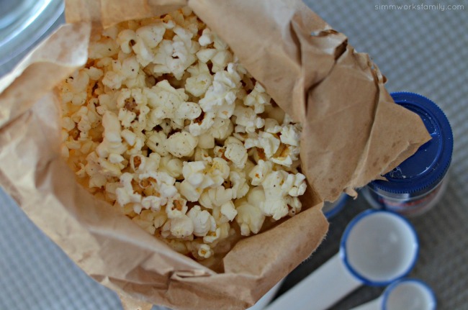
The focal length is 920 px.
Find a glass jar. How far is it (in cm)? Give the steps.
Location: (418, 167)
Edge pixels: (399, 213), (437, 106)
Size in pixels = sqrt((437 - 399)^2 + (213 - 106)^2) = 114 px
Real size ≈ 6.5 cm
Distance from the camera = focal length * real size / size in pixels = 920 * 6.5 / 114 = 52.5 cm
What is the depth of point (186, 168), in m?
0.49
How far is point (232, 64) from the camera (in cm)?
49.1
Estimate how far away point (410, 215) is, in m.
0.61
